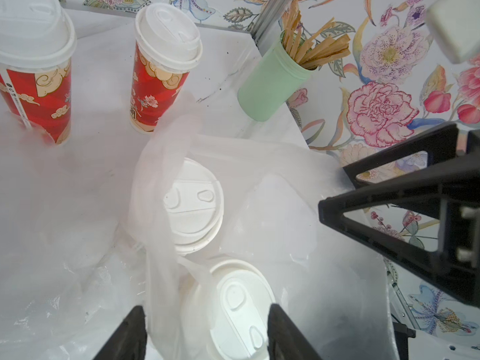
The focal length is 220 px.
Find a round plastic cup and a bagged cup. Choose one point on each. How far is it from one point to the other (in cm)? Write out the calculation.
Round plastic cup: at (168, 54), depth ~ 26.5 cm
Bagged cup: at (21, 33), depth ~ 19.1 cm
Offset across the image ~ 11.5 cm
Depth offset = 26.5 - 19.1 = 7.4 cm
Distance = sqrt(offset across the image**2 + depth offset**2) = sqrt(11.5**2 + 7.4**2) = 13.7 cm
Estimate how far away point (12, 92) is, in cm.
23.0
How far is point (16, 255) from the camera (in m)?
0.28
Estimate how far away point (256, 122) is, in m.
0.56
